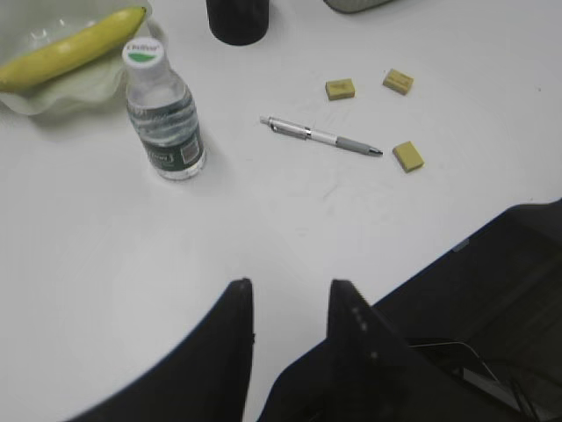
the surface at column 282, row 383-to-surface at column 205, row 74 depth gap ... 0.142 metres
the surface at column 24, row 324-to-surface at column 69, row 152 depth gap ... 0.079 metres
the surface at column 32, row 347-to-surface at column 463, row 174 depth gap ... 0.099 metres
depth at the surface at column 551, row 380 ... 1.097 metres
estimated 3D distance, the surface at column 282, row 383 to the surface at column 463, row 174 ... 0.303 metres
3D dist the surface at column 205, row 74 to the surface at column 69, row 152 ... 0.183 metres
